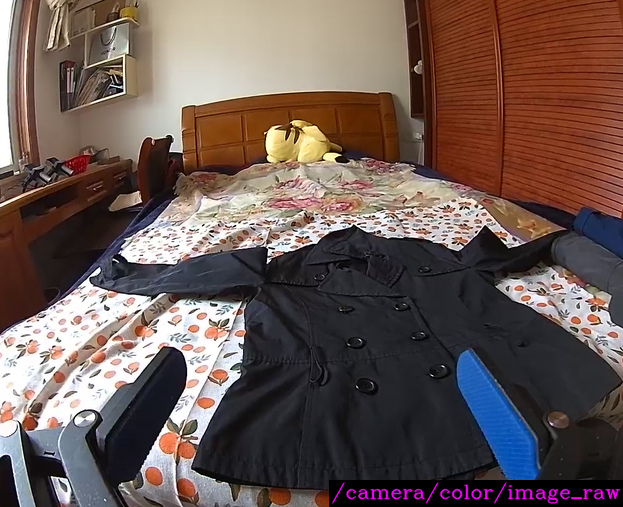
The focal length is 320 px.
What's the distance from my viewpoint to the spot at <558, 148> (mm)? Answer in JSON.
{"answer_mm": 807}
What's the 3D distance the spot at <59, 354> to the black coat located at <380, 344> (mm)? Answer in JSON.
{"answer_mm": 514}
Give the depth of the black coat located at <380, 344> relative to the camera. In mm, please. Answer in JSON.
{"answer_mm": 407}
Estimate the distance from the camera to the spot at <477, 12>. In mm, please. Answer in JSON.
{"answer_mm": 1007}
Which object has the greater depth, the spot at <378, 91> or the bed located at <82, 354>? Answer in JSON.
{"answer": "spot at <378, 91>"}
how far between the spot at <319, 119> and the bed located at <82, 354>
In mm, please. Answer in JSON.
{"answer_mm": 1874}
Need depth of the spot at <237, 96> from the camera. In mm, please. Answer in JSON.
{"answer_mm": 1886}
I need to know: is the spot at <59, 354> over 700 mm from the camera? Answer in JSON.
{"answer": false}
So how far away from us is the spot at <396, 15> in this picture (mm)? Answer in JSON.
{"answer_mm": 1766}
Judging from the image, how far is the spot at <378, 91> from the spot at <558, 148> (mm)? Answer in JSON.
{"answer_mm": 1439}
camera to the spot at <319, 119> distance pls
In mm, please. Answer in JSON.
{"answer_mm": 1925}
